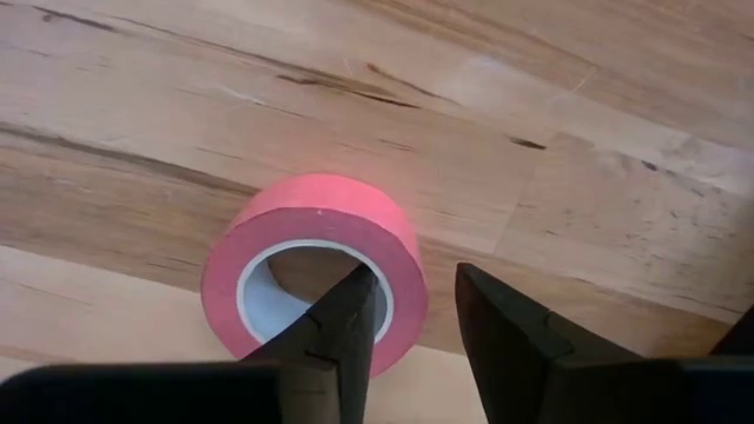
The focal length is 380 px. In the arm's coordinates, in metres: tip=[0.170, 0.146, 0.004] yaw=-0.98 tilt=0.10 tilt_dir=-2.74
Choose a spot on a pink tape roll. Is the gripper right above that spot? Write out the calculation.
Pink tape roll: pixel (321, 210)
Where the gripper would land: (422, 277)
Offset right in the image ≈ -0.026 m
Offset up in the image ≈ 0.024 m
Image right, in the arm's axes = (cos(yaw), sin(yaw)) = (cos(-0.98), sin(-0.98)) = (0.557, -0.830)
Image up, in the arm's axes = (-sin(yaw), cos(yaw)) = (0.830, 0.557)
Move = offset right × image right + offset up × image up = -0.026 × (0.557, -0.830) + 0.024 × (0.830, 0.557) = (0.005, 0.035) m
Goal = tip + move = (0.170, 0.146) + (0.005, 0.035) = (0.175, 0.181) m
Distance to move = √(0.005² + 0.035²) = 0.035 m
Lined up (within 0.02 m)? 0.035 ≥ 0.02, so no
